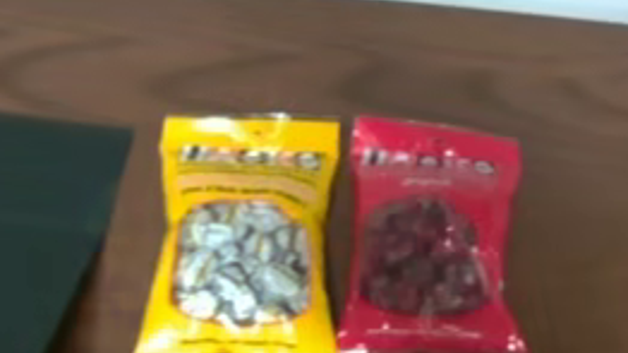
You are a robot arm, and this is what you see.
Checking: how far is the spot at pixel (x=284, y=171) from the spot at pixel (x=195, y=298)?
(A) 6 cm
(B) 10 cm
(B) 10 cm
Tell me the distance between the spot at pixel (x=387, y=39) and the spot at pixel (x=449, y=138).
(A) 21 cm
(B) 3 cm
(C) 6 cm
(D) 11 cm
(D) 11 cm
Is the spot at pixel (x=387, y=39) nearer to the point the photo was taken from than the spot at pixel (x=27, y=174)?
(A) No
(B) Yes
(A) No
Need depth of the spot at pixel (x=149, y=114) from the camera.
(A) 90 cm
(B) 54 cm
(B) 54 cm
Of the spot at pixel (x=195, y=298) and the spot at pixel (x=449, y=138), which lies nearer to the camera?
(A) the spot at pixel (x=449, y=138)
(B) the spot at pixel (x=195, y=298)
(B) the spot at pixel (x=195, y=298)
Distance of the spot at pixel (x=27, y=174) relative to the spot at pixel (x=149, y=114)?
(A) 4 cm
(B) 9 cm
(B) 9 cm
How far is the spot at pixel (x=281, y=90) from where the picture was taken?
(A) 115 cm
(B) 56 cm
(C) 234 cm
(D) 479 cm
(B) 56 cm
